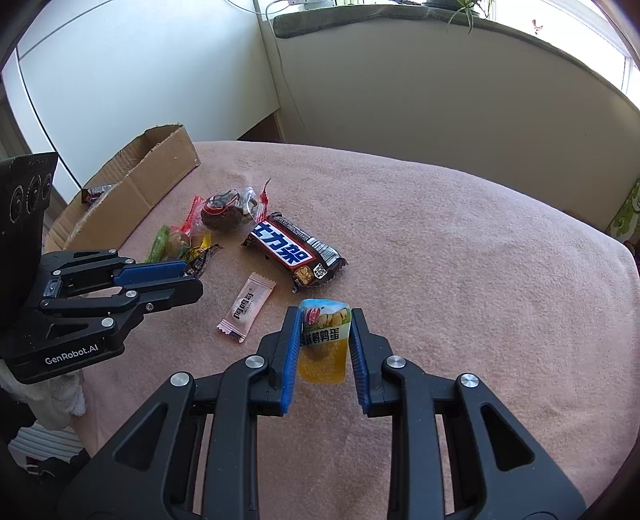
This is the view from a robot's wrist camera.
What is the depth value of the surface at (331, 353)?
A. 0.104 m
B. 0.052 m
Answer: A
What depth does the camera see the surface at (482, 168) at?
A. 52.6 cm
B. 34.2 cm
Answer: A
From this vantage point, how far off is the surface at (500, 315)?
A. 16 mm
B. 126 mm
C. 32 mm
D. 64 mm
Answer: B
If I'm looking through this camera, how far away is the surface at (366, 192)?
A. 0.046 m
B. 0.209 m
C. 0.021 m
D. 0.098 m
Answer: B
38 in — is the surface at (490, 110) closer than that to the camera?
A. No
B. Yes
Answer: B
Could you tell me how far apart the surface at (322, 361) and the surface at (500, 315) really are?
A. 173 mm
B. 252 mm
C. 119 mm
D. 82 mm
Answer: C
